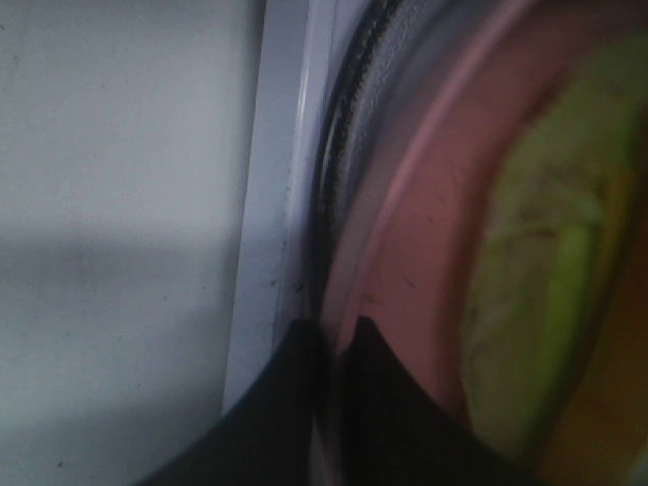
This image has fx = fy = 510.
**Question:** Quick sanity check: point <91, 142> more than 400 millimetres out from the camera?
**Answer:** No.

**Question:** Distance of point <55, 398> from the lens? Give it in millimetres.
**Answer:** It's about 164 millimetres away.

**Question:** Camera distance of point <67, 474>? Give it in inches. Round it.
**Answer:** Close to 7 inches.

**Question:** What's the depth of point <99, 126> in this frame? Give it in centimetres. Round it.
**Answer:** Roughly 16 centimetres.

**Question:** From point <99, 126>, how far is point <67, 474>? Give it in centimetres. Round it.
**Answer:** My estimate is 11 centimetres.

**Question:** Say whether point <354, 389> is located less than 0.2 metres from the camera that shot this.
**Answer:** Yes.

